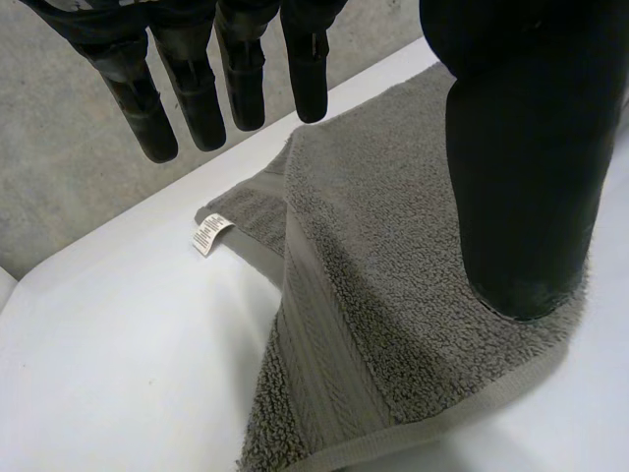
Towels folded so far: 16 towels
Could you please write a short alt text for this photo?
A grey towel lies on a white surface beneath black robotic fingers.

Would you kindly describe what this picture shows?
The picture shows a crumpled grey towel with a woven band and a white tag on a white surface, with the black fingers of a gripper in front of it and a grey, concrete-like surface behind.

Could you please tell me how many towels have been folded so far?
So far, 16 towels have been folded.

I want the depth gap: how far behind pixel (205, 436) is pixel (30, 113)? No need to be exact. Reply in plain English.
Close to 33 cm.

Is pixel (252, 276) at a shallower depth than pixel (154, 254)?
yes

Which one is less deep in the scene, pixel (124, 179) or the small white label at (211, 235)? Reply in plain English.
The small white label at (211, 235), I think.

